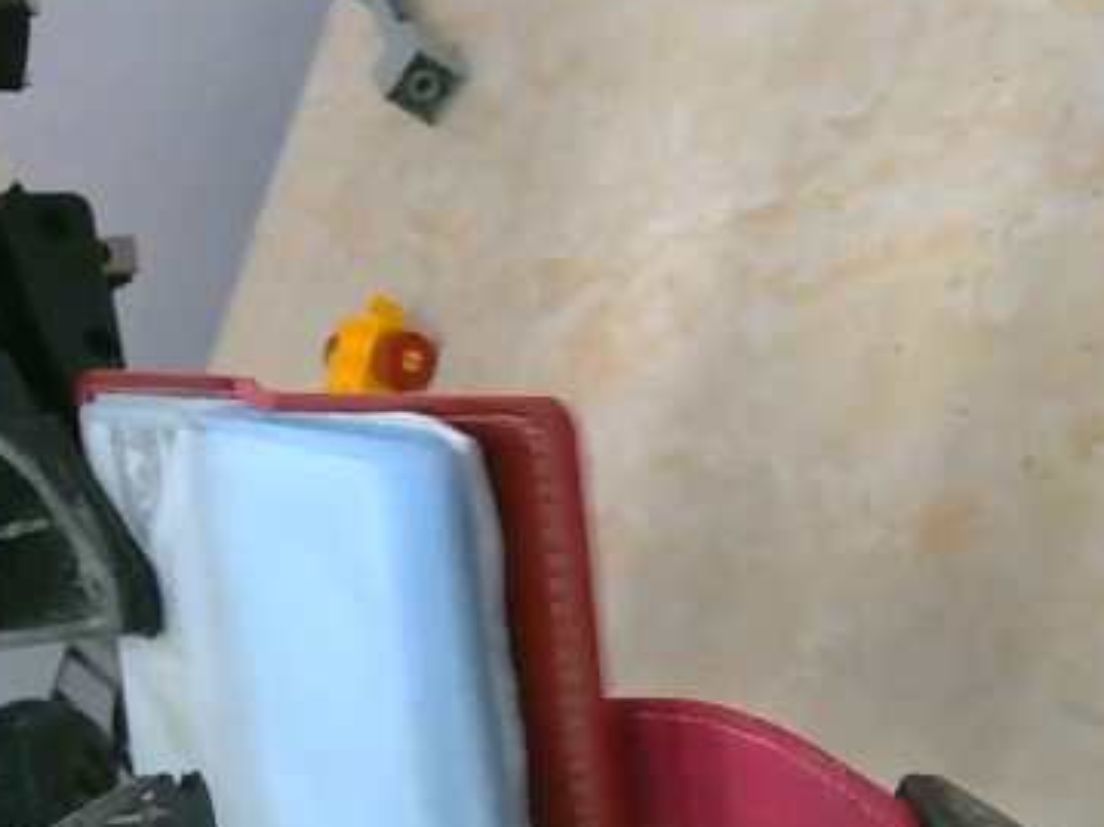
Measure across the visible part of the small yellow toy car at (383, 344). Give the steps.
Real span ~ 5.3 cm
Opposite edges: (324, 344), (435, 344)
Apparent span = 435 - 324 = 111 px
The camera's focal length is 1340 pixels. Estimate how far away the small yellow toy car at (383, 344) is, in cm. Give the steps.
Distance = focal length * real span / apparent span = 1340 * 5.3 / 111 = 64.0 cm
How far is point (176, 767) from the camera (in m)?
0.255
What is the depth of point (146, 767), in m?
0.269
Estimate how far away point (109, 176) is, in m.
0.797
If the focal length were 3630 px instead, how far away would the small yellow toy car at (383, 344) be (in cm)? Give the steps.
Distance = focal length * real span / apparent span = 3630 * 5.3 / 111 = 173.3 cm
